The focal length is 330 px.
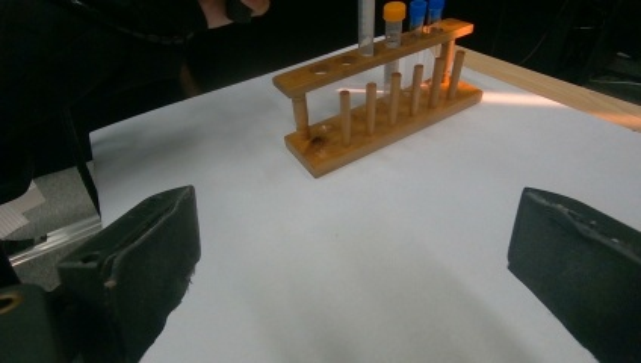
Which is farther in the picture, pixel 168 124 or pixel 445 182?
pixel 168 124

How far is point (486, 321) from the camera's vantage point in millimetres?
210

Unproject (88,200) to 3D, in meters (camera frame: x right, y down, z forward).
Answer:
(-0.921, 0.077, 1.299)

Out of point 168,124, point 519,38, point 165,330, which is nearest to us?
point 165,330

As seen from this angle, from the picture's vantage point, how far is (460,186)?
30.0cm

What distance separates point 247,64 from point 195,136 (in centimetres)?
72.0

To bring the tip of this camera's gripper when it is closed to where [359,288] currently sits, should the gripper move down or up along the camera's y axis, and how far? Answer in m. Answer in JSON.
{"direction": "down", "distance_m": 0.070}

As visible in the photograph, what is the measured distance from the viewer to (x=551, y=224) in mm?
74

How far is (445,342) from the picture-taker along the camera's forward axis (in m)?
0.203

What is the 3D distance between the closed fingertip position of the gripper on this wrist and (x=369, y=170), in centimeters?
22.2

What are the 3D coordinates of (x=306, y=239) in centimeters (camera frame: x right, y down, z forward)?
(-1.1, 4.9, 27.3)

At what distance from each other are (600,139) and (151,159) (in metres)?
0.482

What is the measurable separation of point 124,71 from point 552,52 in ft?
5.097

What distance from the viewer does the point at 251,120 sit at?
42.2 centimetres

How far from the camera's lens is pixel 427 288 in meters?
0.231

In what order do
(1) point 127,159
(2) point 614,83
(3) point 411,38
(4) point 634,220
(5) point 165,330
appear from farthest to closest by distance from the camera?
1. (2) point 614,83
2. (1) point 127,159
3. (3) point 411,38
4. (4) point 634,220
5. (5) point 165,330

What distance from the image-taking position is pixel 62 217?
1.253 meters

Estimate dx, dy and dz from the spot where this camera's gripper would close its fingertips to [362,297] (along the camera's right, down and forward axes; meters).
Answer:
(0.021, 0.075, 0.118)

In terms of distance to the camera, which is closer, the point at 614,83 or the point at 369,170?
the point at 369,170

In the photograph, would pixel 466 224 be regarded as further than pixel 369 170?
No

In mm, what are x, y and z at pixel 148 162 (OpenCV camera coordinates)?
(-196, -21, 377)

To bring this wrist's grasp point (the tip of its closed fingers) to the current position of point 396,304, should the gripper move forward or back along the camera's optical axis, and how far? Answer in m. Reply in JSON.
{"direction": "forward", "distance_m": 0.112}

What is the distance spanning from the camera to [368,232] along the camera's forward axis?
0.894 ft

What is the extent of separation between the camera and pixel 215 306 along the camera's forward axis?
23.6 centimetres

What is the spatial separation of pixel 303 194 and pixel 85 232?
120.0cm

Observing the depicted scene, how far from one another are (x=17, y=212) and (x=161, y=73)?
1.360 metres

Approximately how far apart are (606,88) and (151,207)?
6.704ft
